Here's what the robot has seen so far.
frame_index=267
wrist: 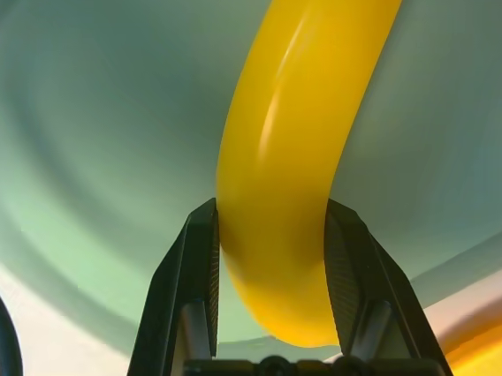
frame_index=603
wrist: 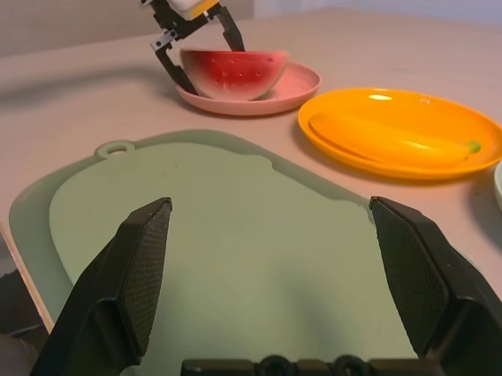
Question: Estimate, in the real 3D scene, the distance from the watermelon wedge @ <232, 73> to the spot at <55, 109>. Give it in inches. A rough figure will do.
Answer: ~9 inches

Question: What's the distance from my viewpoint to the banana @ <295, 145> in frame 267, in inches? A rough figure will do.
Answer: 4 inches, roughly.

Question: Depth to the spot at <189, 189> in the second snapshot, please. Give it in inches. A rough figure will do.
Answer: About 11 inches from the camera.

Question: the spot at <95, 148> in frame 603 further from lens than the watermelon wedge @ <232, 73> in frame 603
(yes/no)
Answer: no

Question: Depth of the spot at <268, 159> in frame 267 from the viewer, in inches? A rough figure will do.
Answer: 4 inches from the camera.

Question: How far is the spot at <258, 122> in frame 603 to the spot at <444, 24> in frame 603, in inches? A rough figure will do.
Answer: Straight line: 28 inches.

